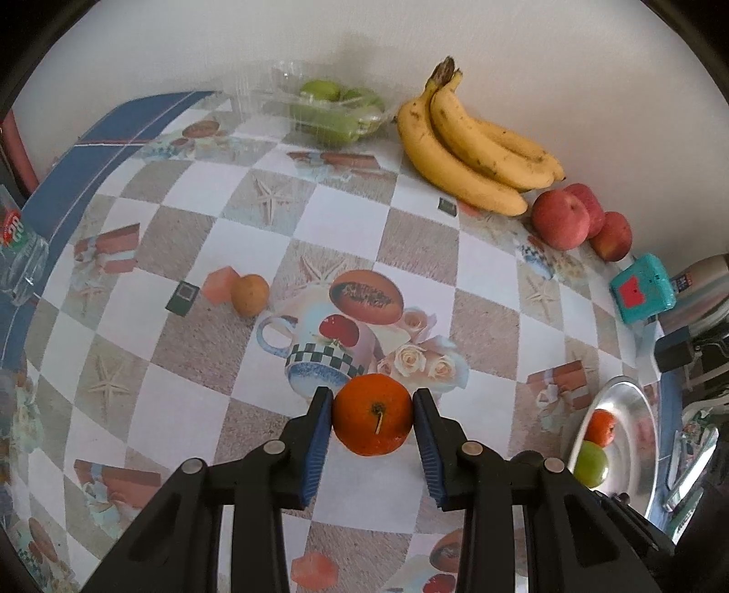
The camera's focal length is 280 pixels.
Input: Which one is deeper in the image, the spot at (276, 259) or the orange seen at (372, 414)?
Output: The spot at (276, 259)
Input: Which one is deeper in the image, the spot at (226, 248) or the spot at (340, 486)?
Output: The spot at (226, 248)
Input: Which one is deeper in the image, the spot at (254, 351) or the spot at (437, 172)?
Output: The spot at (437, 172)
